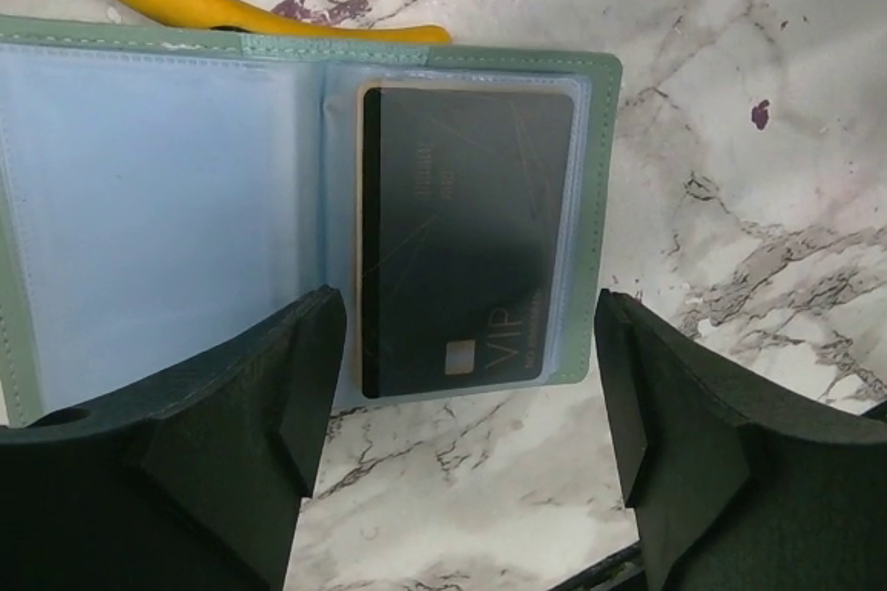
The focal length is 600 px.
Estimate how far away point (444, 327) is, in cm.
16.7
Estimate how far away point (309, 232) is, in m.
0.149
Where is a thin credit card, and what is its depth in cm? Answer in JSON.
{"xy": [462, 180], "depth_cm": 15.4}
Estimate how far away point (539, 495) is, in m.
0.207
